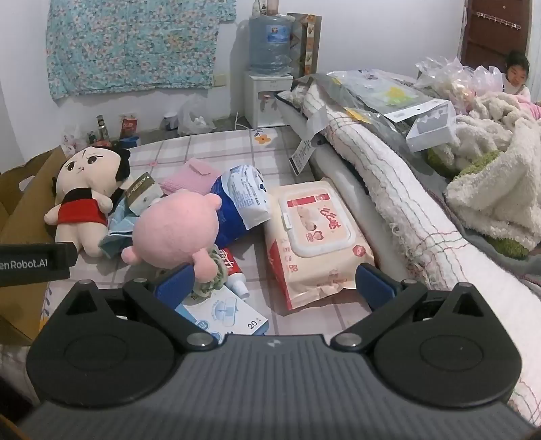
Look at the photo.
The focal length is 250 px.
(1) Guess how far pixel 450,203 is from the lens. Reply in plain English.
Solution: Roughly 28 centimeters.
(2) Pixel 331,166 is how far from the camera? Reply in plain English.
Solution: About 38 centimeters.
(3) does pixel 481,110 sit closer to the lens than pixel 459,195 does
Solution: no
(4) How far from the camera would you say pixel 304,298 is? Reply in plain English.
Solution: 27 centimeters.
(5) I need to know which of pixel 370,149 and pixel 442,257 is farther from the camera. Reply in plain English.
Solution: Probably pixel 370,149.
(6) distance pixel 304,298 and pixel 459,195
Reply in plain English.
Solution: Around 24 centimeters, point to point.
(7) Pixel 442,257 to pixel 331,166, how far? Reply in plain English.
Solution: roughly 22 centimeters
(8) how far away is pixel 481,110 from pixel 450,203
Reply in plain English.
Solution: Approximately 28 centimeters.
